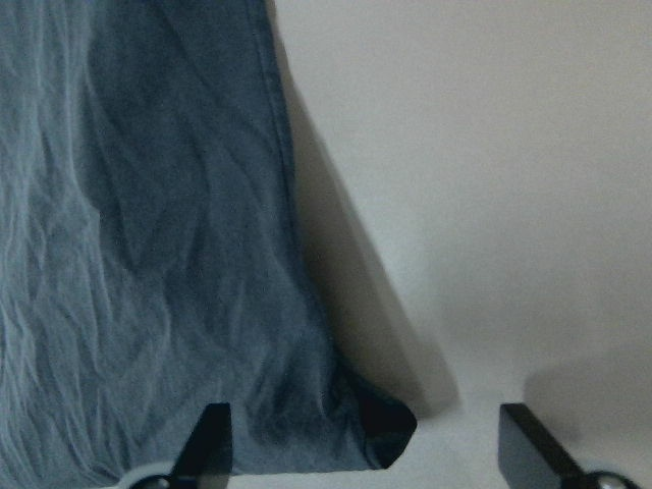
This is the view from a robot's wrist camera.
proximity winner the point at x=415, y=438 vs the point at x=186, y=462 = the point at x=186, y=462
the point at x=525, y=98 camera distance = 143 millimeters
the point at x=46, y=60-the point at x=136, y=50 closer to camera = the point at x=136, y=50
